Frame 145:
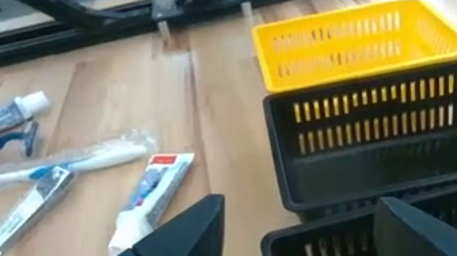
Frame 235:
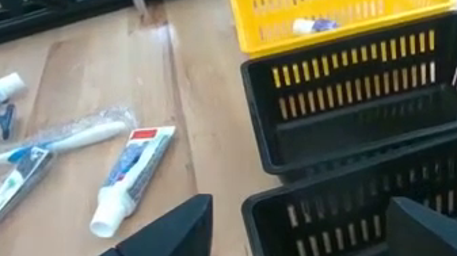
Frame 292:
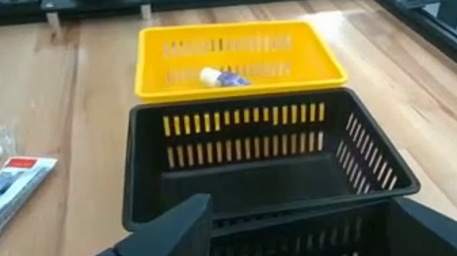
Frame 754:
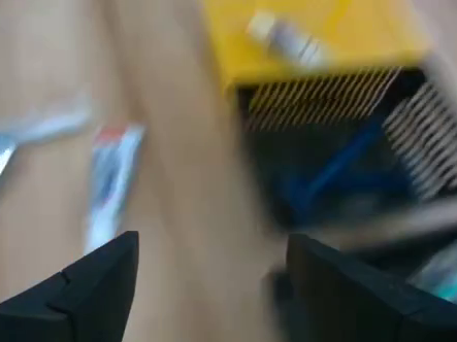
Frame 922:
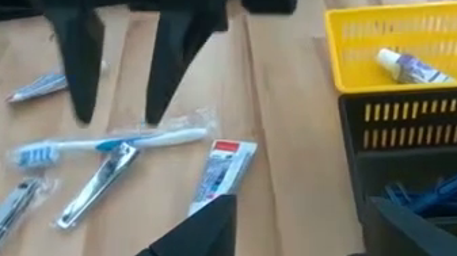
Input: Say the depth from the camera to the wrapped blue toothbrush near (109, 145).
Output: approximately 0.362 meters
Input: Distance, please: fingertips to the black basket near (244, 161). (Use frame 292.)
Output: approximately 0.217 meters
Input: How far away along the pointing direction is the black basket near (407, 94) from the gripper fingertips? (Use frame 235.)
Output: approximately 0.213 meters
